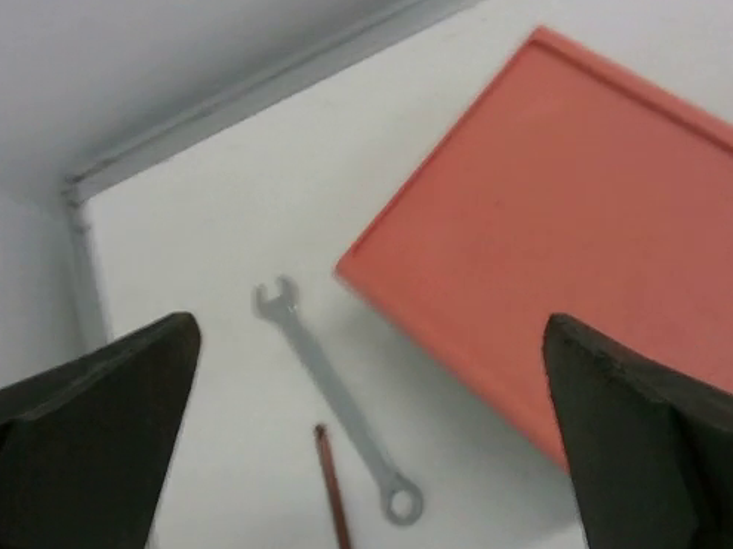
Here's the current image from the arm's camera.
Prompt: i need the depth for point 363,486
Give it in meters. Digits only.
Response: 0.420

Prompt: Could you estimate how much farther point 347,197 is from the camera than point 647,449? Give it in meters. Digits only.
Response: 0.382

Prompt: the depth at point 573,500? Give it in meters. Digits only.
Response: 0.382

Prompt: From where the camera is, is point 591,156 the more distant one compared to point 120,465?
Response: yes

Prompt: What's the range from the camera to point 264,49? Give it in meters. Digits only.
Response: 0.548

Prompt: Let me check the distance from point 573,500 to point 347,197. Give it in meters. Digits only.
Response: 0.278

